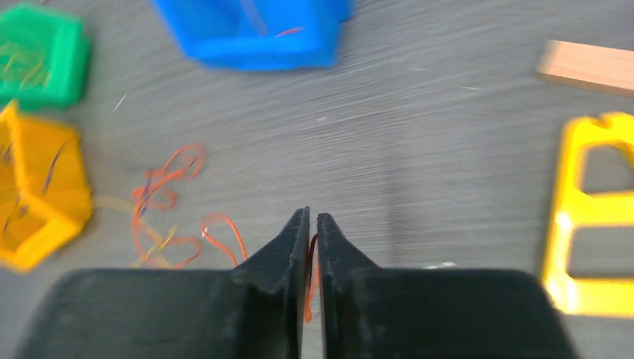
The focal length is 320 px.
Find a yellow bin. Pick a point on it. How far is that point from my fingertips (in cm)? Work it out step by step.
Where the fingertips would meet: pixel (312, 217), depth ~ 14.9 cm
Yellow bin: pixel (45, 190), depth ~ 37.9 cm
Ahead = object depth - fingertip depth = 37.9 - 14.9 = 23.0 cm
Right of the fingertips ~ -32.1 cm
Down from the fingertips ~ -0.5 cm
Straight-line distance = sqrt(ahead**2 + right**2 + down**2) = sqrt(23.0**2 + (-32.1)**2 + (-0.5)**2) = 39.5 cm
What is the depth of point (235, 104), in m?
0.352
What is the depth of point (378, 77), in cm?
28.8
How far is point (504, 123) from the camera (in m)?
0.243
